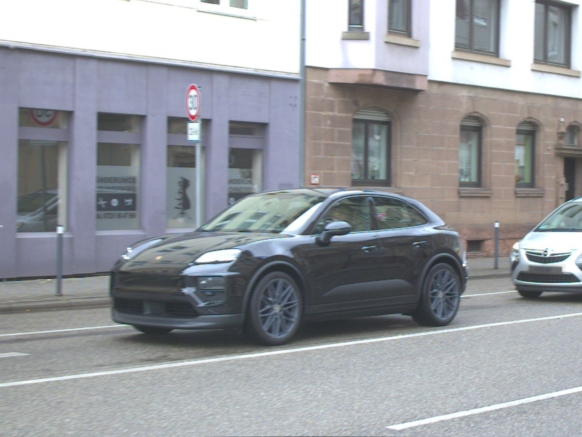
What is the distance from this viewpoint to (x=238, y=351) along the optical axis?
1243 centimetres

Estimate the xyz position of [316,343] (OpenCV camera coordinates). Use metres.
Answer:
(0.26, 1.30, 13.00)

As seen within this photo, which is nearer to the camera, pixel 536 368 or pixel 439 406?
pixel 439 406

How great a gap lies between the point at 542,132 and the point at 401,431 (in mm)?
24678

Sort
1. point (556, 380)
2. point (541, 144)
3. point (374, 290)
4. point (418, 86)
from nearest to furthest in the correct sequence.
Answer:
point (556, 380) → point (374, 290) → point (418, 86) → point (541, 144)

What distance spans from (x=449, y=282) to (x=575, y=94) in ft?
63.5

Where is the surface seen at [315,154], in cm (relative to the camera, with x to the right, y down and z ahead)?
(50, -129, 2524)

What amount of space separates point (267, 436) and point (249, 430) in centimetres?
16

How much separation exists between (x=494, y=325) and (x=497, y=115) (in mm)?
15748

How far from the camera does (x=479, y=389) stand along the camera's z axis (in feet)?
34.0

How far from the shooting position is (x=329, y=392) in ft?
32.3

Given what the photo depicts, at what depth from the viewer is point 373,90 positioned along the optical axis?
26.5 m

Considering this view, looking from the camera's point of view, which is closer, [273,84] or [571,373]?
[571,373]

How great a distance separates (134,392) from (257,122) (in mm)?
14446

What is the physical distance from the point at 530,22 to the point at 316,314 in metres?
19.8

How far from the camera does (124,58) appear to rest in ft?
69.9

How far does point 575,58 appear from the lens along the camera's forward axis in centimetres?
3359

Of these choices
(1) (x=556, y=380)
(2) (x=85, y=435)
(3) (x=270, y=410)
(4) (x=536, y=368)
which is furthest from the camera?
(4) (x=536, y=368)

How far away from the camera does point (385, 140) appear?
2783cm

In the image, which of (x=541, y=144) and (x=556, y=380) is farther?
(x=541, y=144)

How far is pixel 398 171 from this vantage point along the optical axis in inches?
1091

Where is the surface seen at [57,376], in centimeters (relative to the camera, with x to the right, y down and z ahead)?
(-197, 132, 1057)

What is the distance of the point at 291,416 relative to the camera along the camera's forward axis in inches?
349
